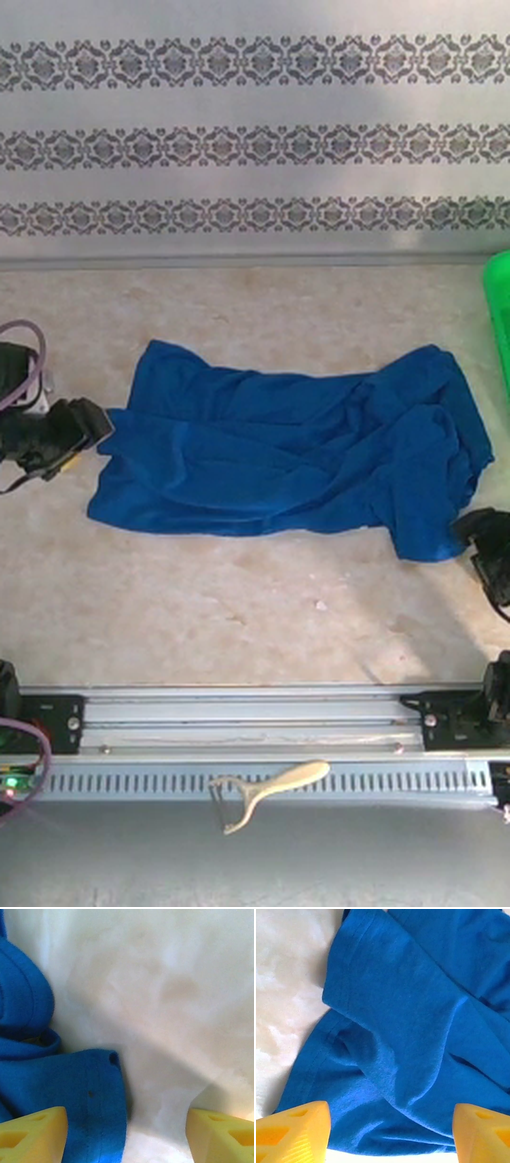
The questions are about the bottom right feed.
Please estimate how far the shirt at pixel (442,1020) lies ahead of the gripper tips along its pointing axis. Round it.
12 cm
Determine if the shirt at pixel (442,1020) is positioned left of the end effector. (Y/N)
N
